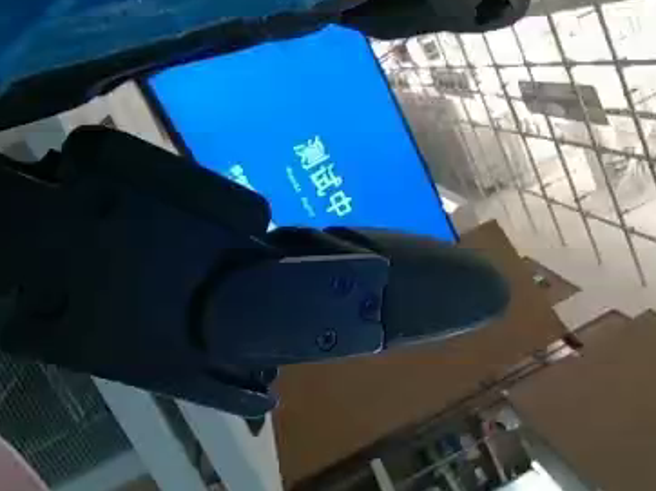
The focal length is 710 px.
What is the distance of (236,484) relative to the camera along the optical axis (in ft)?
3.548

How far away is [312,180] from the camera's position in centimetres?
109.2

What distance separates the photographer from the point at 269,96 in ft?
3.393

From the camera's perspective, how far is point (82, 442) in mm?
1345

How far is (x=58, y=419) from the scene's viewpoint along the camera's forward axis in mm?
1347

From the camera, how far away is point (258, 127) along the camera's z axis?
1046 mm

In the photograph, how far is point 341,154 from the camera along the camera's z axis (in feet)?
3.576

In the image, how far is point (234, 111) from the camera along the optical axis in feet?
3.378
